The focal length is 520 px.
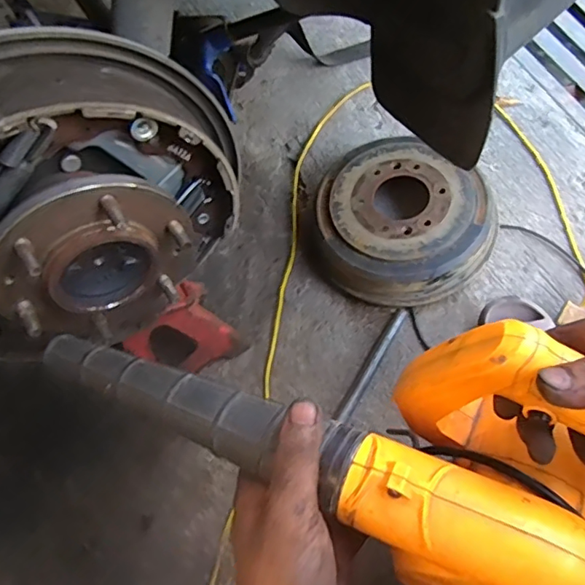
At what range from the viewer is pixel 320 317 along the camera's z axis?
89.8cm

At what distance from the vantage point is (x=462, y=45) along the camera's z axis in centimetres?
53.4

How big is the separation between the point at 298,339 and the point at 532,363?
0.65m

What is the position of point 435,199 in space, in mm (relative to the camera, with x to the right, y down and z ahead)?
(242, -157, 852)

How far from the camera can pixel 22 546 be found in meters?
0.84

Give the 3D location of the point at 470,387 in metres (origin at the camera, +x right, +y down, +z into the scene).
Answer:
(0.097, 0.051, 0.275)

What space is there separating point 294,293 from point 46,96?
0.57m

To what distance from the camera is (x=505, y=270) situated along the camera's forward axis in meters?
0.87

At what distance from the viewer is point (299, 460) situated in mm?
271

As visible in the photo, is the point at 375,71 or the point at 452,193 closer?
the point at 375,71

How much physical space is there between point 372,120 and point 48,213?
2.592 feet

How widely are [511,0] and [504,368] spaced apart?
39.2 centimetres

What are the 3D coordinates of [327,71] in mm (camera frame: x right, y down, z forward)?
(83, -498, 1165)

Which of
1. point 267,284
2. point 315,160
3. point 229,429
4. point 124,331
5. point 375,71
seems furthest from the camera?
point 315,160

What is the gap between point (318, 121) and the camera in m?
1.10

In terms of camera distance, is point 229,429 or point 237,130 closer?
point 229,429

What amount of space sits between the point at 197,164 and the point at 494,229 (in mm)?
540

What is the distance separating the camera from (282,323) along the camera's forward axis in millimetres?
905

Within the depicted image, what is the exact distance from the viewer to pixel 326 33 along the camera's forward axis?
1.21 metres

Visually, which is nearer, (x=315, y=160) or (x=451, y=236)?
(x=451, y=236)

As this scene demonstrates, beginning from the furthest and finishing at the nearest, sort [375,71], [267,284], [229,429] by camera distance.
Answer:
[267,284] → [375,71] → [229,429]

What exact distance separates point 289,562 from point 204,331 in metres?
0.60

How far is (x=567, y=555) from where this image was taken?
235 millimetres
